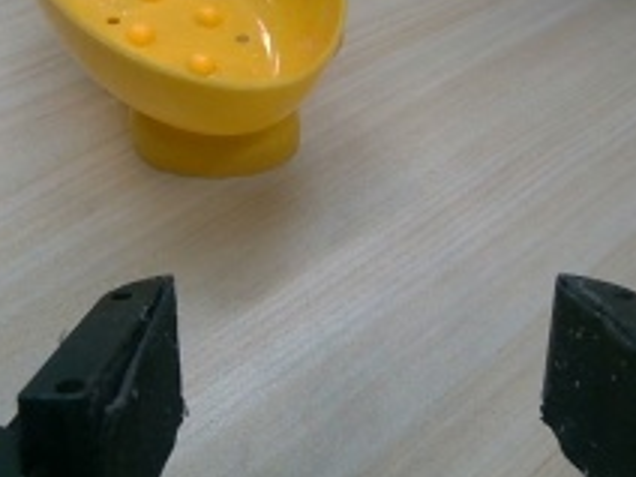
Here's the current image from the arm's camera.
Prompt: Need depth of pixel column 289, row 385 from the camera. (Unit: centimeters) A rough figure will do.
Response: 16 cm

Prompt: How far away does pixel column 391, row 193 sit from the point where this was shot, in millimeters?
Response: 205 mm

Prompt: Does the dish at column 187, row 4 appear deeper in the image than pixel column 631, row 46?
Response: No

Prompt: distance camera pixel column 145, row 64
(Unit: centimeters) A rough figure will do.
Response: 14 cm

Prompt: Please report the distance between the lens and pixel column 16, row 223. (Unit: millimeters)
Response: 179 mm

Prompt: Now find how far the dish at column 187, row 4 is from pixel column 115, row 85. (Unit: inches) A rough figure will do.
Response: 2 in

